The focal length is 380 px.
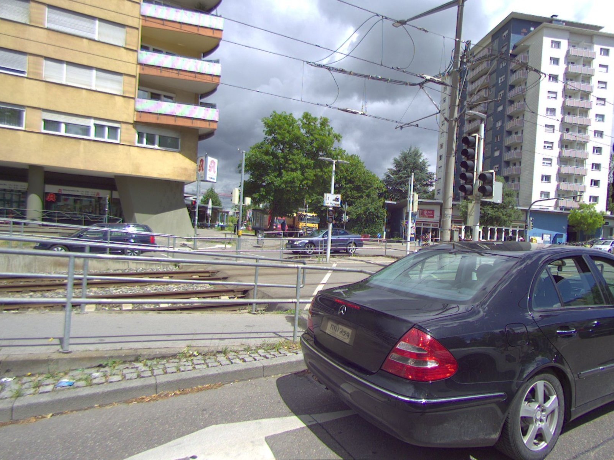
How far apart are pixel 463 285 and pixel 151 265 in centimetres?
1105

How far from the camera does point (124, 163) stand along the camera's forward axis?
2361 centimetres

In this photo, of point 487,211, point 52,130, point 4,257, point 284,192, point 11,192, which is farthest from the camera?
point 487,211

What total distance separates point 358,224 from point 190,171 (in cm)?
3913

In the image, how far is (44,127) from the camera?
73.4 feet

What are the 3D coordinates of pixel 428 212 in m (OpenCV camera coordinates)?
(19.31, -2.63, 58.91)

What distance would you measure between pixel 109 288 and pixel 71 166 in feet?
60.1

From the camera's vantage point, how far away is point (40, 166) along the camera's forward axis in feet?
75.0

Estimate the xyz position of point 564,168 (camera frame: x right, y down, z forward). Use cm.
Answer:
(4421, -1016, 6226)

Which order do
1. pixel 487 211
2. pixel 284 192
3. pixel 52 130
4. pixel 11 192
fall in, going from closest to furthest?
pixel 52 130
pixel 11 192
pixel 284 192
pixel 487 211

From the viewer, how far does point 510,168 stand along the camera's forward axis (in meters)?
65.8

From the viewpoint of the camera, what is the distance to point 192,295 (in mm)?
8342

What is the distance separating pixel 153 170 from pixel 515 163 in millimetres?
64379

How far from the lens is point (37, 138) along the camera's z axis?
21.9 m

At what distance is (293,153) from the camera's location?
101 ft

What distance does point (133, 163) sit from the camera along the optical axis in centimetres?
2379

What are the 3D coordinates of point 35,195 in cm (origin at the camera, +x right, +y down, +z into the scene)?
(-1547, -190, 2267)

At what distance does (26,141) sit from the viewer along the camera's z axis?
21.7m

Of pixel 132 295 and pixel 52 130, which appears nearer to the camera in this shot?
pixel 132 295

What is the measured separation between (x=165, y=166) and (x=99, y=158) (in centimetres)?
357

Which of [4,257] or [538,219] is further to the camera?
[538,219]

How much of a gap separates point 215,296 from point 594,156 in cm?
7726

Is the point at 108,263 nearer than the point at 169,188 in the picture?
Yes
